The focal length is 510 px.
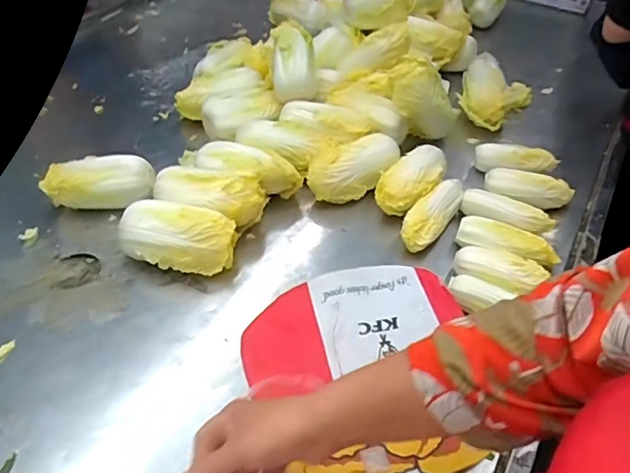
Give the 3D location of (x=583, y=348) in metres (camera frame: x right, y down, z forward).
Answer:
(0.161, 0.067, 0.303)

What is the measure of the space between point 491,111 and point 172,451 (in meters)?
0.67

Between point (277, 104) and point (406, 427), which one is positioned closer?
point (406, 427)

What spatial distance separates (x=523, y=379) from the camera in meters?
0.32

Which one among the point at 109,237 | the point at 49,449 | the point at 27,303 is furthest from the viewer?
the point at 109,237

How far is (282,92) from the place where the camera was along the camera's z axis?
803 mm

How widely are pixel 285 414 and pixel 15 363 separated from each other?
1.126ft

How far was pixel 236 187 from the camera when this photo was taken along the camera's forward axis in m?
0.64

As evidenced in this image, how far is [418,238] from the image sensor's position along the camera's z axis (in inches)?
25.30

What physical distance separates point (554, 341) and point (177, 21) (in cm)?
104.6

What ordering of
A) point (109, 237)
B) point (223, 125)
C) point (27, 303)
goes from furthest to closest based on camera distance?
point (223, 125), point (109, 237), point (27, 303)

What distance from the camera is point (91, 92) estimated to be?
907 millimetres

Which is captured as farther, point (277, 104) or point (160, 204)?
point (277, 104)

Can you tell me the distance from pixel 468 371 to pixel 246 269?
0.37 m

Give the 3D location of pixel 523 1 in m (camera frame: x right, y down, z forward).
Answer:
(0.480, -0.541, 1.183)

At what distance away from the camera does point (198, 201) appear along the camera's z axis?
64.2 cm

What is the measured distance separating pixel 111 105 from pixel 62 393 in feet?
1.81

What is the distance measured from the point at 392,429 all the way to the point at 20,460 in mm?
355

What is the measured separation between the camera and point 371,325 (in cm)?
58.2

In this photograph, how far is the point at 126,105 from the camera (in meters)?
0.90

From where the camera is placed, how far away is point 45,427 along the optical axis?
1.615 ft

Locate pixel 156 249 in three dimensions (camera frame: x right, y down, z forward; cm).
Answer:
(-18.6, 1.5, 60.2)
